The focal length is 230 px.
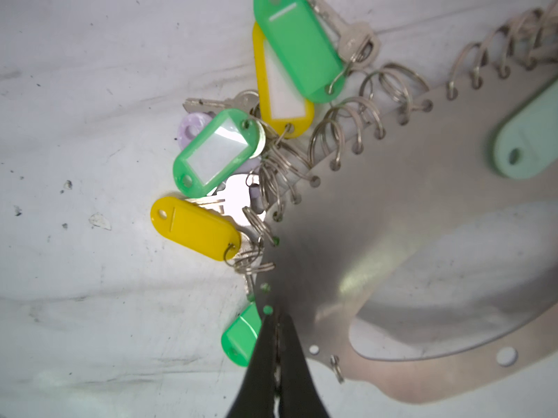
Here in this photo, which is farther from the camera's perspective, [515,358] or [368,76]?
[515,358]

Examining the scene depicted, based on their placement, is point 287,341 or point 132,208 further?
point 132,208

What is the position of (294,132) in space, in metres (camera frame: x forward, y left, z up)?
(0.100, -0.007, 0.031)

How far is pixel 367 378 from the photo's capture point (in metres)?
0.129

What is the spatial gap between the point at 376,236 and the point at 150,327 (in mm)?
138

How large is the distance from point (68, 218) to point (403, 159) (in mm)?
172

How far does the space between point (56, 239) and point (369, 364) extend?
18.6cm

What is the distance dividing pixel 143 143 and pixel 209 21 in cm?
6.1

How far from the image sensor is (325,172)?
98 mm

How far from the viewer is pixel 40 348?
0.158 m

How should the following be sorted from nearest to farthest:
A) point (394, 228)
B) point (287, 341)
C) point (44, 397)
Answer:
point (287, 341), point (394, 228), point (44, 397)

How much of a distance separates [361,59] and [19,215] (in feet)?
0.648

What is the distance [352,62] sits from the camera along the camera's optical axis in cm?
9.5

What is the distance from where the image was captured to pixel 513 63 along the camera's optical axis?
0.279 ft

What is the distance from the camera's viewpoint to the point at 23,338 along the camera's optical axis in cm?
15.7

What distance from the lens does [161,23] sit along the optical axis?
99 millimetres

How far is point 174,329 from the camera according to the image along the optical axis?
14.1 centimetres

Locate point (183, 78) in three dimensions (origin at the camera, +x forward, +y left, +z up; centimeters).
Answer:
(10.4, 4.4, 5.6)

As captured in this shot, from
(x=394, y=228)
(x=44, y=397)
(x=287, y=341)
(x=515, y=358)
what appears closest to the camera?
(x=287, y=341)

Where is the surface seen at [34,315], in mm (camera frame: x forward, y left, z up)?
(151, 157, -64)

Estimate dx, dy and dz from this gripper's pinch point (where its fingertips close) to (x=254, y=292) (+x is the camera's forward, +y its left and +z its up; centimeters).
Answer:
(1.3, 0.9, 1.0)

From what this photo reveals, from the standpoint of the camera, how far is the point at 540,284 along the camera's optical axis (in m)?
0.111

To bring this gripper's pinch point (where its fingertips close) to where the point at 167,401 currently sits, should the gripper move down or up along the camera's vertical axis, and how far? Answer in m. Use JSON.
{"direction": "down", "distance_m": 0.071}

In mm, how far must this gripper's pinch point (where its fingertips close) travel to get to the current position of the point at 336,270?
35

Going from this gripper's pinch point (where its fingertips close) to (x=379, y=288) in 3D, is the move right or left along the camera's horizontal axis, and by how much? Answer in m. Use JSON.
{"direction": "right", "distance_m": 0.053}

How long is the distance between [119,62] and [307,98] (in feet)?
0.294
